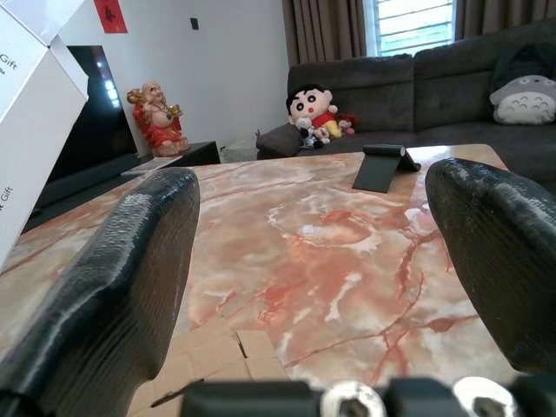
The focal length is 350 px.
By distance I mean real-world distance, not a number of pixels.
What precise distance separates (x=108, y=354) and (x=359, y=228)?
0.42m

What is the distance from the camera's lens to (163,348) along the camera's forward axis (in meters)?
0.08

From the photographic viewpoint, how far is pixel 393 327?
286 mm

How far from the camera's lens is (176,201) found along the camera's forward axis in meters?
0.08

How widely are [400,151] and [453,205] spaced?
0.50 meters

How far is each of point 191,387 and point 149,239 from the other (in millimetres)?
26

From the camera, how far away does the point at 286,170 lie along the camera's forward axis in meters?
0.76

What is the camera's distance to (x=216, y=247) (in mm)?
477

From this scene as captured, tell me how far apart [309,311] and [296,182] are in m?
0.38

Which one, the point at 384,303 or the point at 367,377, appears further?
the point at 384,303

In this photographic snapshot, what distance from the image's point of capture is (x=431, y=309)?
29.7 cm

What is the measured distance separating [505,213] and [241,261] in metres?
0.38

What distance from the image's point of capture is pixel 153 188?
7.5 cm

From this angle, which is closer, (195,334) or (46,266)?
(195,334)

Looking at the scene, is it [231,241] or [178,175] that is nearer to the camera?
[178,175]

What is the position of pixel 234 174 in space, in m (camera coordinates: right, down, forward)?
(-0.098, -0.070, 0.812)

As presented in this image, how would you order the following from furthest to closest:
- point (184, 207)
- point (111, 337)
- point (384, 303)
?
point (384, 303), point (184, 207), point (111, 337)

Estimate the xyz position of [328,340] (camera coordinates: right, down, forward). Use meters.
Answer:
(0.042, 0.110, 0.285)

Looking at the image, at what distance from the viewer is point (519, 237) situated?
0.06 m

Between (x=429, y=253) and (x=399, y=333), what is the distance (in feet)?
0.41

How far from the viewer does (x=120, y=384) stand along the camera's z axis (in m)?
0.07

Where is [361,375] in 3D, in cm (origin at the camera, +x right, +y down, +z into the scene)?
(6.0, 12.1, 25.0)

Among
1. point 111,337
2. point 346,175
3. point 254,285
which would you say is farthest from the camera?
point 346,175
